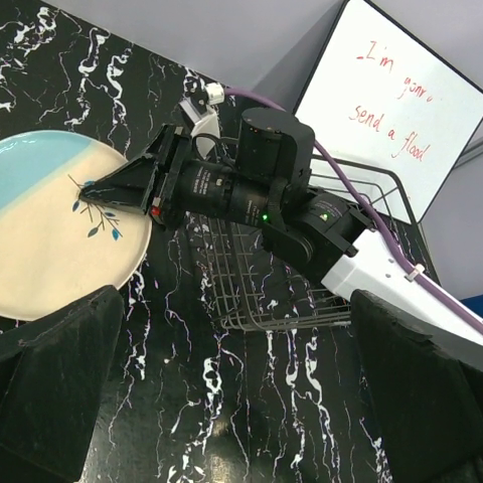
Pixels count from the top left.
- Am I to the right of the plate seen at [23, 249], meaning I should slide left?
= Yes
- Going 10 cm along the direction the fingers point: short of the plate still?
= Yes
